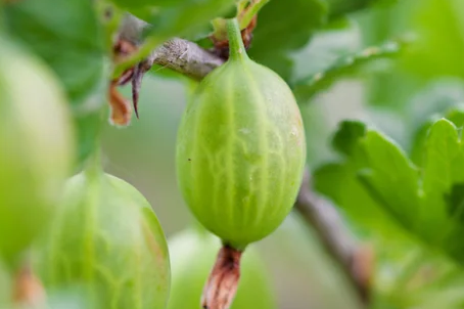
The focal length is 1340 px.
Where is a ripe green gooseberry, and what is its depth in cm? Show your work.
Position in the image: (239, 161)
Endpoints: (227, 308), (235, 21)
Span in pixels = √((235 − 227)² + (308 − 21)²) = 287 px
True span ≈ 3.1 cm
Depth = focal length × true span / span in pixels = 1340 × 3.1 / 287 = 14.5 cm
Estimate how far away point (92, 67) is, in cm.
15.7
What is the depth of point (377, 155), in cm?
18.7
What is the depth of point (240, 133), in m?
0.143
